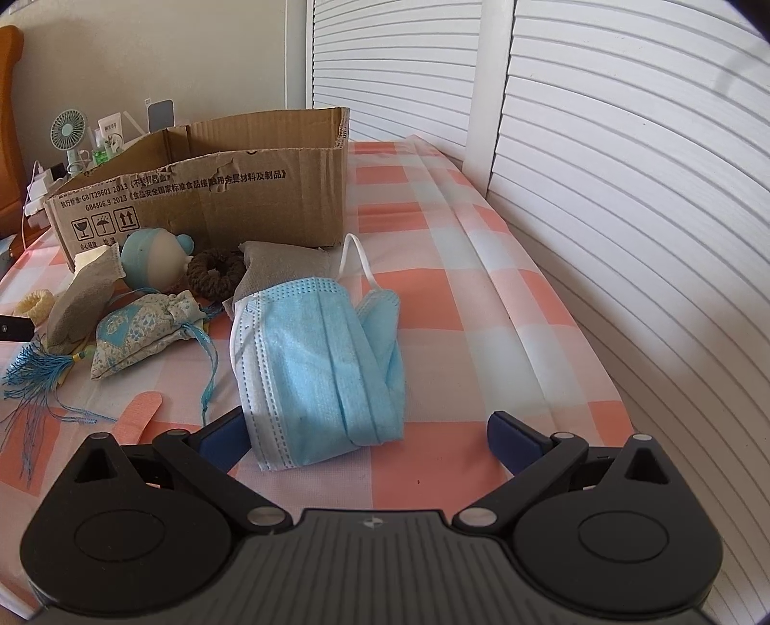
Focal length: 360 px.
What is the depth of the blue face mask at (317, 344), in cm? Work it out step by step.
True size ≈ 7.6 cm
Edge pixels: (301, 278), (345, 454)
Apparent size = √((345 - 301)² + (454 - 278)²) = 181 px
Depth = focal length · true size / apparent size = 360 · 7.6 / 181 = 15.1 cm
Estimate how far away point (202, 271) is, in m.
0.197
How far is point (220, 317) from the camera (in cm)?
19.9
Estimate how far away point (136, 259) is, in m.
0.189
